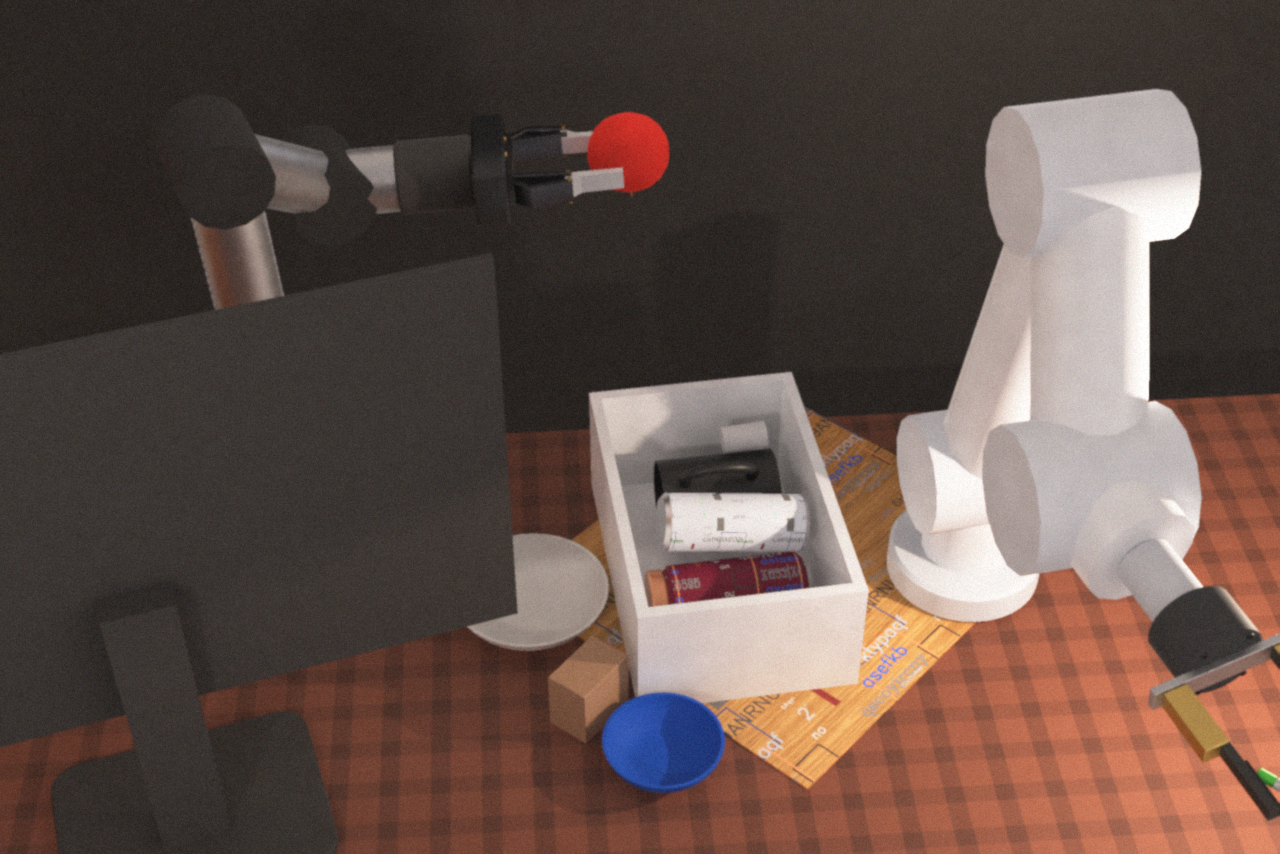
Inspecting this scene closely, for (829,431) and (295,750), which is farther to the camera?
(829,431)

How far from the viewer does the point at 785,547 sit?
165.5cm

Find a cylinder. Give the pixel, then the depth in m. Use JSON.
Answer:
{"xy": [743, 437], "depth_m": 1.741}

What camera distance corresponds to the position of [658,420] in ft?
5.826

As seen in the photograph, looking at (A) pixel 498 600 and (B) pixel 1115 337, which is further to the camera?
(A) pixel 498 600

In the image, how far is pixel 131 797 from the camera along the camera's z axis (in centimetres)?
152.7

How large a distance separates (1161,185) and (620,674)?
2.043ft

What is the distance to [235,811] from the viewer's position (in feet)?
4.974

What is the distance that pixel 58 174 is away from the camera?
204.9cm

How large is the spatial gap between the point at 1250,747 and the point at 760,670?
43.0 centimetres

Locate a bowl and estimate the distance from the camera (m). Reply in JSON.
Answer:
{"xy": [549, 594], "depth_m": 1.710}

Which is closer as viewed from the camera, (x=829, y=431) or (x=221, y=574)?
(x=221, y=574)

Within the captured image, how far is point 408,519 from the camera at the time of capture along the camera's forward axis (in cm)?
138.7

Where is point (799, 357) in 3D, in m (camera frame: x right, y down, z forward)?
(0.203, -0.088, 2.305)

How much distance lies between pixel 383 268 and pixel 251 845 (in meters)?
0.862

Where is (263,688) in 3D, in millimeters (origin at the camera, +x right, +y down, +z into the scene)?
(-339, 235, 1631)

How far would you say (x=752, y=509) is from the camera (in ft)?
5.380

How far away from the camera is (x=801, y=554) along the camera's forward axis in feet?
5.745

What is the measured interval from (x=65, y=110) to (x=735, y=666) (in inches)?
39.18
